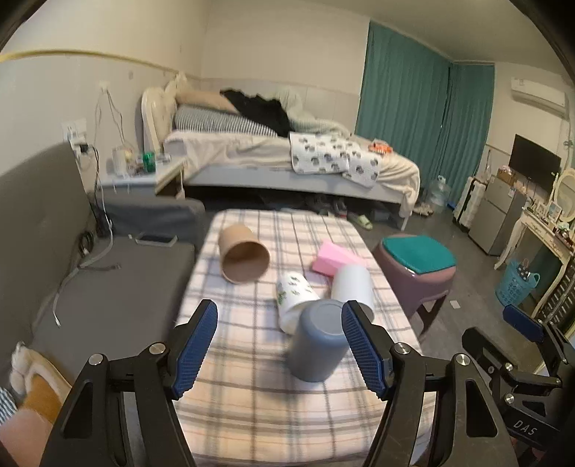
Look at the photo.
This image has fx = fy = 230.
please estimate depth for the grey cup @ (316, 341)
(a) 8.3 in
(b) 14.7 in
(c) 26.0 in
a
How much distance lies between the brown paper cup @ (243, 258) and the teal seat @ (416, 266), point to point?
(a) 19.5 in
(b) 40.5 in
a
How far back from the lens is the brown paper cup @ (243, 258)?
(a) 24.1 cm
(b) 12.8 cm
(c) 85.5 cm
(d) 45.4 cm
d
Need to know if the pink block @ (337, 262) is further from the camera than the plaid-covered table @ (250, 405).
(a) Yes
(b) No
a
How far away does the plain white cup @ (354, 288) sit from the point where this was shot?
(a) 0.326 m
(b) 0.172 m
a
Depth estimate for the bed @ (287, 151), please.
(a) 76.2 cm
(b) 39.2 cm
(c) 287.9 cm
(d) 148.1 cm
d
